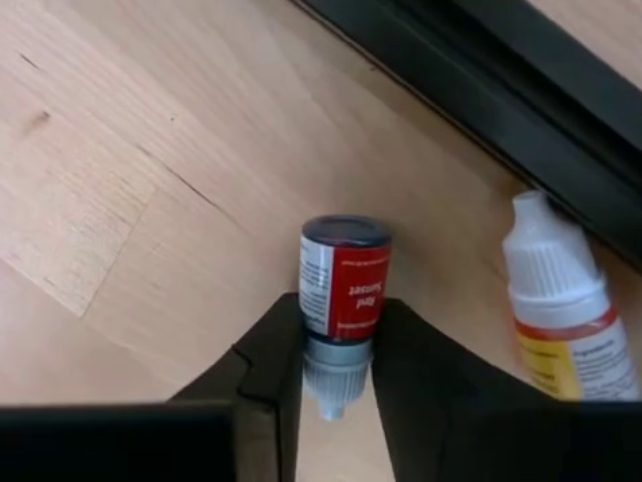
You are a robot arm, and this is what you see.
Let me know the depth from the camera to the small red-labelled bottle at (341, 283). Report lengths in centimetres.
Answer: 7.9 cm
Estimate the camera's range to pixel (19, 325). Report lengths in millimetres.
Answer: 116 mm
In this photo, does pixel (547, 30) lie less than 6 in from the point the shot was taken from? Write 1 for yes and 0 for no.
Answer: 1
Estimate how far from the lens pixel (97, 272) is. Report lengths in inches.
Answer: 4.2 in
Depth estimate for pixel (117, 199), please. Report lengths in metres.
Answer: 0.100 m
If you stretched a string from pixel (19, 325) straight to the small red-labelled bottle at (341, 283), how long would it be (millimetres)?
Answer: 96 mm
